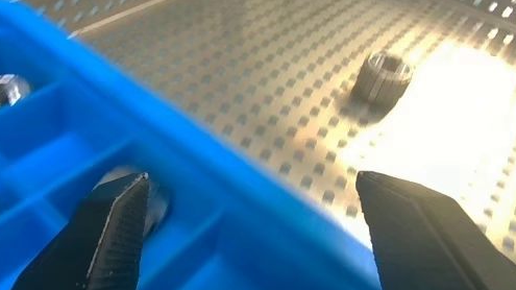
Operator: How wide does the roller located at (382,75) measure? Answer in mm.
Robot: 34 mm.
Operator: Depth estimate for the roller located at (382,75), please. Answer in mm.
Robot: 273 mm.
